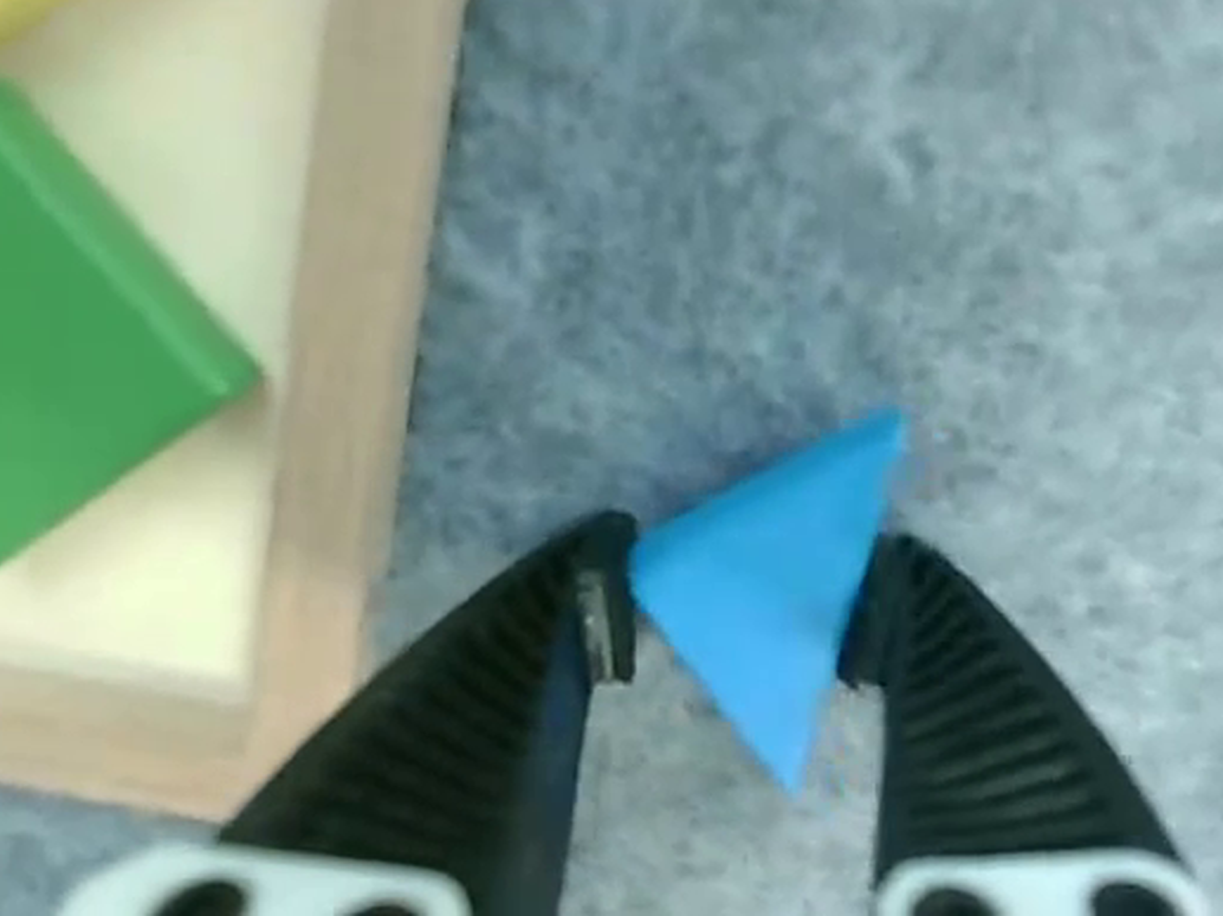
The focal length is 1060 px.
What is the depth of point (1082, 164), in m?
0.105
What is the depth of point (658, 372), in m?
0.112
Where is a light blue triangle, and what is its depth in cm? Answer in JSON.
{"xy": [746, 583], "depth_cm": 10.7}
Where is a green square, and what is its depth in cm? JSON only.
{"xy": [88, 353], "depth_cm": 10.0}
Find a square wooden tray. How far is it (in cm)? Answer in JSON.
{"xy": [109, 739], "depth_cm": 11.6}
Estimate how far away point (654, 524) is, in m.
0.118
